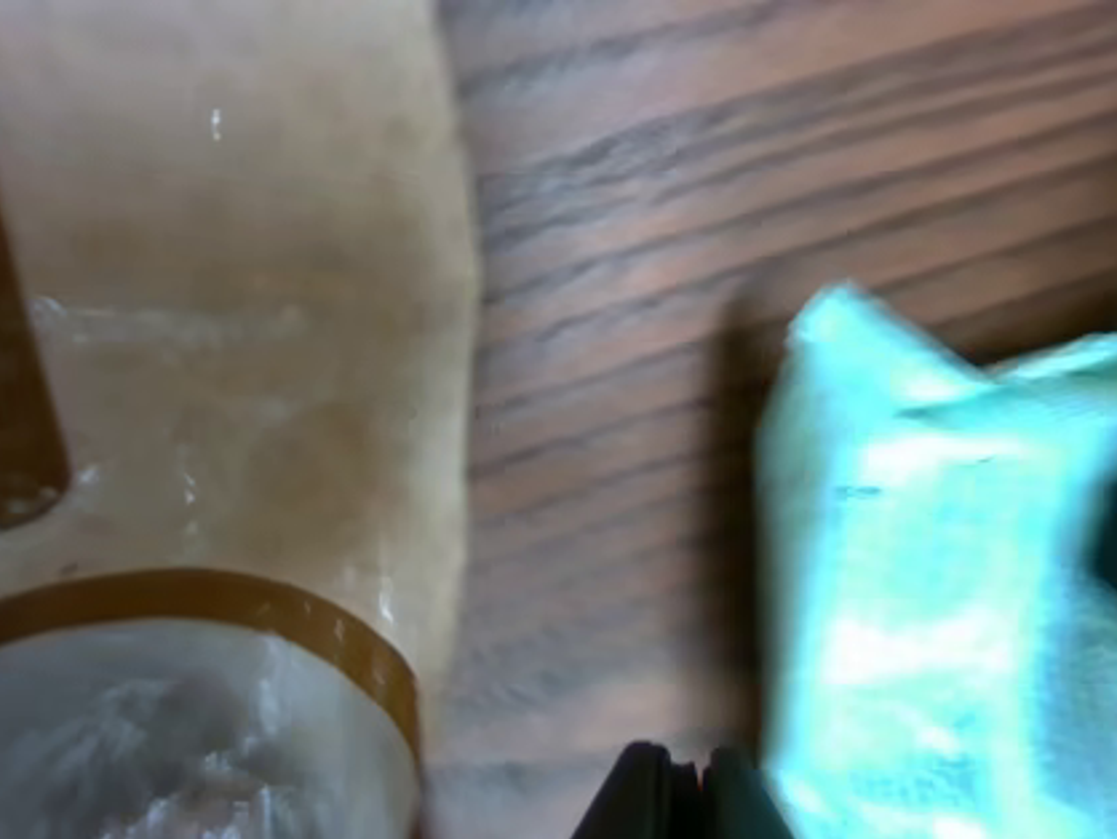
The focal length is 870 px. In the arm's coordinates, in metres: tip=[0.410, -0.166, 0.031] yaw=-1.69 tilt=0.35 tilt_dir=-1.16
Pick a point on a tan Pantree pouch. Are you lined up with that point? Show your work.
Tan Pantree pouch: pixel (145, 431)
Going straight down, the gripper lands at: (594, 637)
Gap right in the image ≈ -0.051 m
Gap up in the image ≈ 0.038 m
Image right, in the arm's axes = (cos(yaw), sin(yaw)) = (cos(-1.69), sin(-1.69)) = (-0.119, -0.993)
Image up, in the arm's axes = (-sin(yaw), cos(yaw)) = (0.993, -0.119)
Move = gap right × image right + gap up × image up = -0.051 × (-0.119, -0.993) + 0.038 × (0.993, -0.119) = (0.044, 0.046) m
Target = tip + move = (0.410, -0.166) + (0.044, 0.046) = (0.454, -0.120) m
Length of the move = √(0.044² + 0.046²) = 0.064 m
Lined up (within 0.02 m)? 0.064 ≥ 0.02, so no
